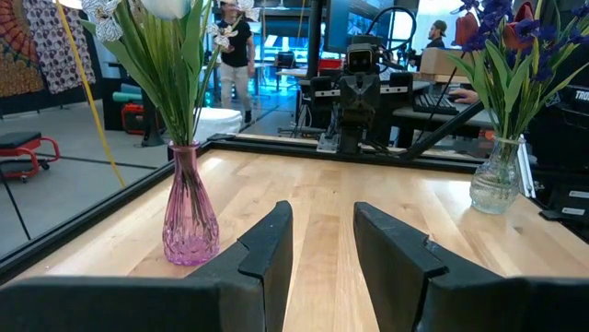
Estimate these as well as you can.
In this picture, the vase at x=190, y=226 is left of the gripper or right? left
In the gripper's own frame, where vertically is the vase at x=190, y=226 compared with the gripper's line of pointing? (in mm) down: 125 mm
How much more must the gripper move forward for its fingers to be level with the vase at x=190, y=226? (in mm) 206 mm
